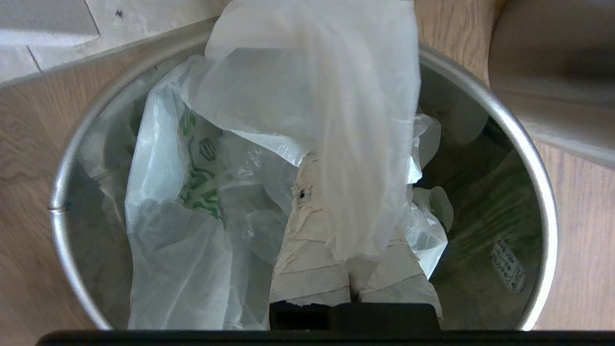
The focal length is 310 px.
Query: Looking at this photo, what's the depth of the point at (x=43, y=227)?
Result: The point at (x=43, y=227) sits about 0.507 m away.
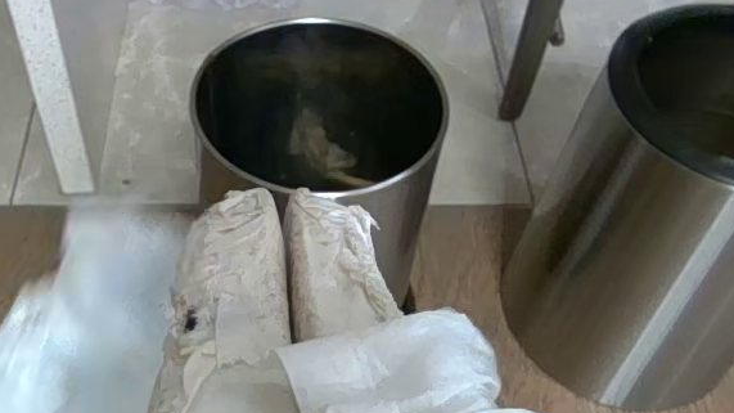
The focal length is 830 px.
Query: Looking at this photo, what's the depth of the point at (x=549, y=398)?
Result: The point at (x=549, y=398) sits about 0.852 m away.
